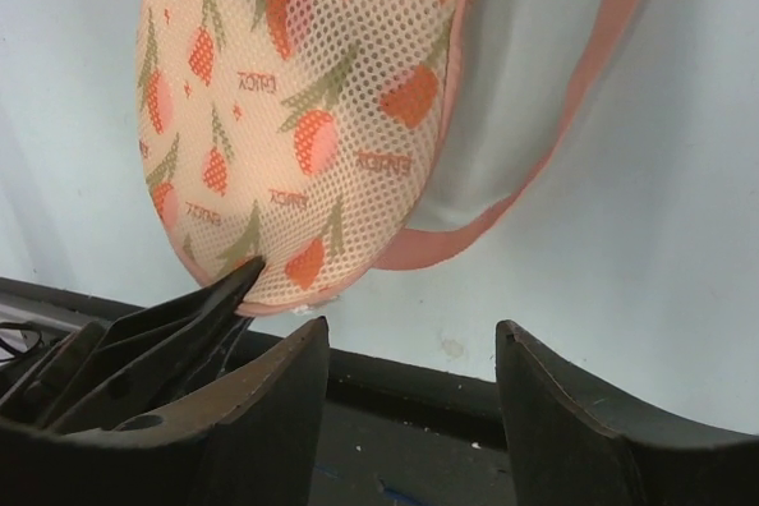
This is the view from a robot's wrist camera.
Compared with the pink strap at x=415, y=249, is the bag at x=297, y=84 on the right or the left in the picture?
left

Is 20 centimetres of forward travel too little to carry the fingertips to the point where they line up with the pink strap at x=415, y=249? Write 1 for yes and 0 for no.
0

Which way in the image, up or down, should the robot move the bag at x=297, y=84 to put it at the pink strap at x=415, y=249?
down

